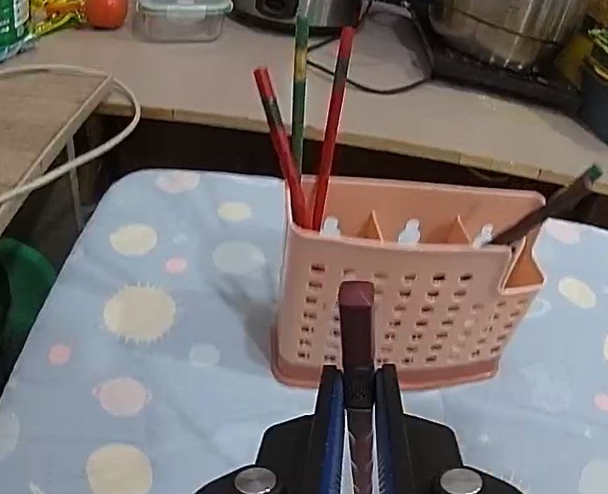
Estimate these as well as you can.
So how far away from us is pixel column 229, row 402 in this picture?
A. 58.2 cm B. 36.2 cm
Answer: B.
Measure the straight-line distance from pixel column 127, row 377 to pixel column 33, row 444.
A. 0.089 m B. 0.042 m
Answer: A.
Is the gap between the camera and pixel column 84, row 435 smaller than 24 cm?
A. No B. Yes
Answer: A.
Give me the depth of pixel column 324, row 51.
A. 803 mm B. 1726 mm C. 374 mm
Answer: A.
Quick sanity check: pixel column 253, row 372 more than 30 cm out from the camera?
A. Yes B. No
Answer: A.
